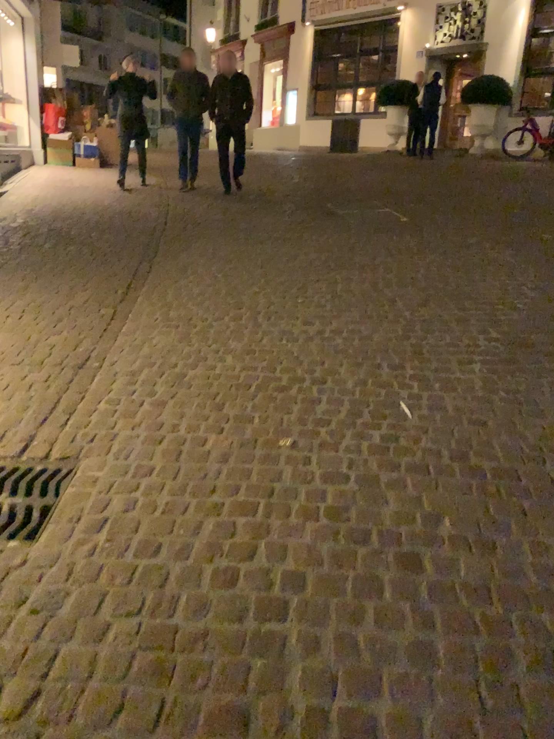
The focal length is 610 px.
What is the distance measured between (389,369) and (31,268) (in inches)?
117

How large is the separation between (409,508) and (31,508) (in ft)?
4.47

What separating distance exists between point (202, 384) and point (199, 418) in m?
0.35

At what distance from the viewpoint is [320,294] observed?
4.39m

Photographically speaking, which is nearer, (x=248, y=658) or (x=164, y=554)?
(x=248, y=658)

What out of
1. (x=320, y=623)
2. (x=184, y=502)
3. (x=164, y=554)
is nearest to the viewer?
(x=320, y=623)

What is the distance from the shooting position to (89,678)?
4.99ft

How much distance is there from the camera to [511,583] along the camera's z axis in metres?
1.82

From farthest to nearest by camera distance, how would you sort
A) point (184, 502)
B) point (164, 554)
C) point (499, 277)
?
point (499, 277), point (184, 502), point (164, 554)

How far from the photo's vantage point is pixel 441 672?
154 cm

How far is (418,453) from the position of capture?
2488 mm

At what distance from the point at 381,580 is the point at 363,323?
2.22 metres

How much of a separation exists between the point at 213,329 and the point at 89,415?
1.17 meters

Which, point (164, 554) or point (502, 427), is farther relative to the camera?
point (502, 427)

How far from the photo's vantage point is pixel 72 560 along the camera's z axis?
1.94 meters

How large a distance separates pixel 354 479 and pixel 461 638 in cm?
77

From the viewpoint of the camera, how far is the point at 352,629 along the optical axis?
1671 mm

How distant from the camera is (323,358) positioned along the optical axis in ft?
11.0

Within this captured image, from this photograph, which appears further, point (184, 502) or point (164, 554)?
point (184, 502)

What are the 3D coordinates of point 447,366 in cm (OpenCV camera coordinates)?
(92, 3, 328)

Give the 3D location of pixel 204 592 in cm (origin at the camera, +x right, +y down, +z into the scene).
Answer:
(-21, 68, 180)

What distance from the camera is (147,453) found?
99.0 inches

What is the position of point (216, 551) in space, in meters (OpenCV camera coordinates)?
(-0.19, 0.61, 1.96)
